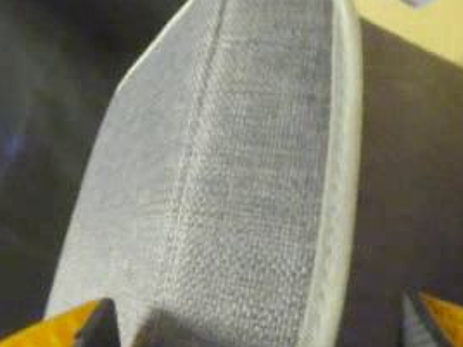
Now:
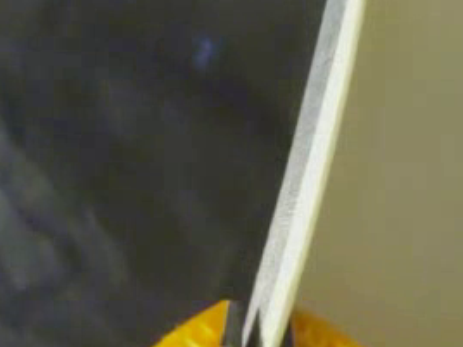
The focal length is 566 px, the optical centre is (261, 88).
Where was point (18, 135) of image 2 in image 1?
out of view
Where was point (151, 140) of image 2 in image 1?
out of view
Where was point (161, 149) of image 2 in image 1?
out of view
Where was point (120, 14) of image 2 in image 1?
out of view
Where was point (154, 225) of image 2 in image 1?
out of view
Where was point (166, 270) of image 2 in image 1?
out of view
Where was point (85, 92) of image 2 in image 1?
out of view
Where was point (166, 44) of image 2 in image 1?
out of view
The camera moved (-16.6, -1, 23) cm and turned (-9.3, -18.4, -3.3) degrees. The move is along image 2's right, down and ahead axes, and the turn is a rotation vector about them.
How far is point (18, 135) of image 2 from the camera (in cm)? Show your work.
In image 1: out of view, so can't triangulate
Estimated depth ≈ 53.5 cm
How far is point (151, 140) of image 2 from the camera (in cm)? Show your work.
In image 1: out of view, so can't triangulate
Estimated depth ≈ 55.5 cm
